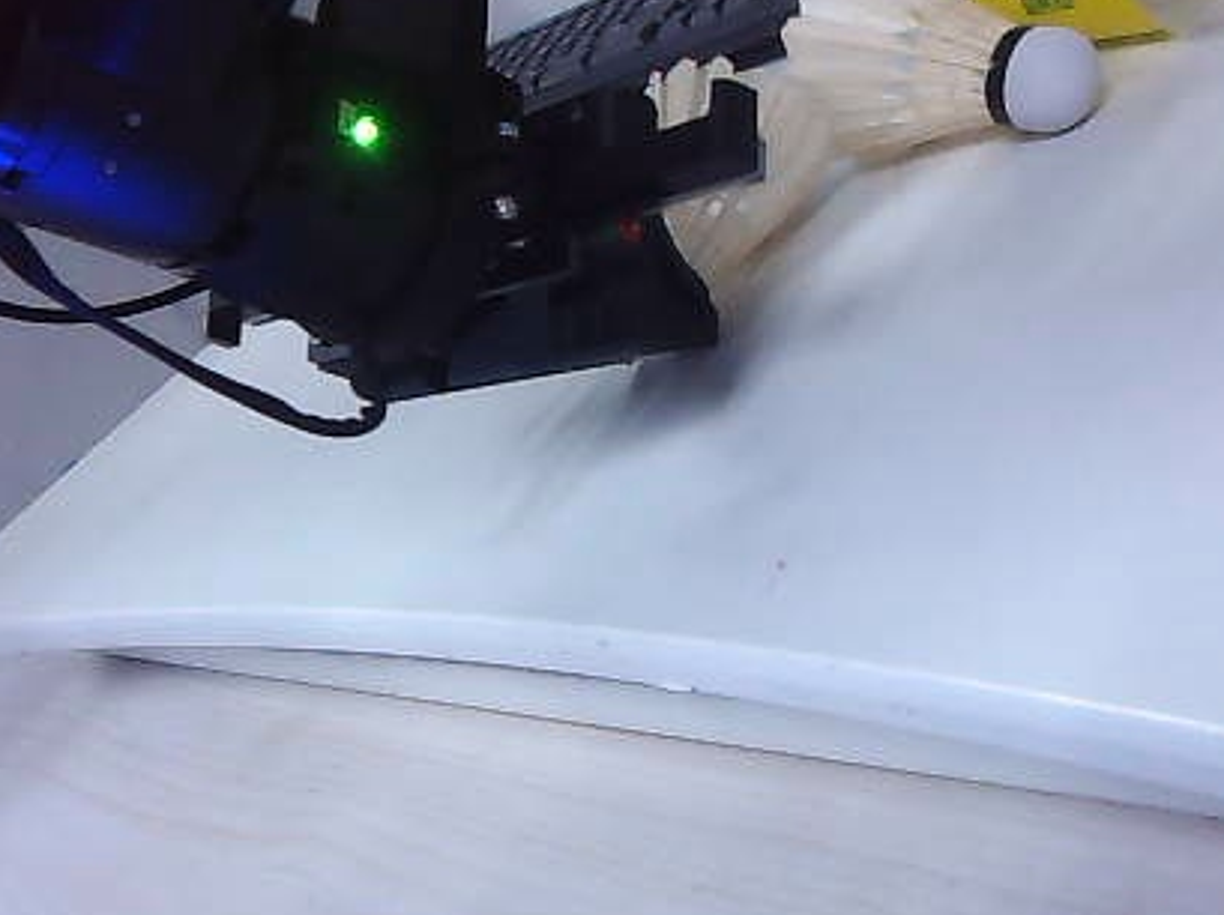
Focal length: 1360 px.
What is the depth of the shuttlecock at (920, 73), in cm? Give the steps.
Real span ≈ 8.0 cm
Opposite edges: (793, 16), (1049, 132)
Apparent span = √((1049 − 793)² + (132 − 16)²) = 281 px
Depth = focal length × real span / apparent span = 1360 × 8.0 / 281 = 38.7 cm
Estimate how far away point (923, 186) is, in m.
0.40
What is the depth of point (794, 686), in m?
0.27
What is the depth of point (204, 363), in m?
0.67
